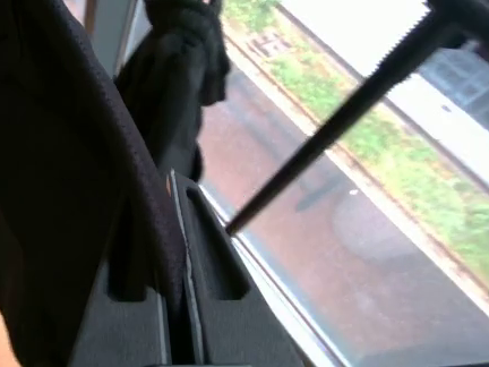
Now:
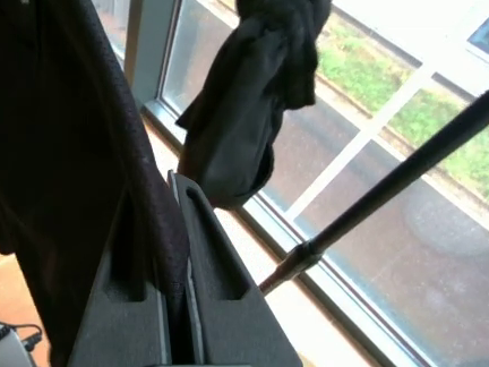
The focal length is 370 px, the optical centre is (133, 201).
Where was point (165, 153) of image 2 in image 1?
hidden
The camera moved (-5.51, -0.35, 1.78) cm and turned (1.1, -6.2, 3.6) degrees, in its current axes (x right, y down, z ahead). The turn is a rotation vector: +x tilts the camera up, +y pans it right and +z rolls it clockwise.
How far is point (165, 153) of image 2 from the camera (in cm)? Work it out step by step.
In image 1: hidden, so can't triangulate
Depth by eye ≈ 160.1 cm
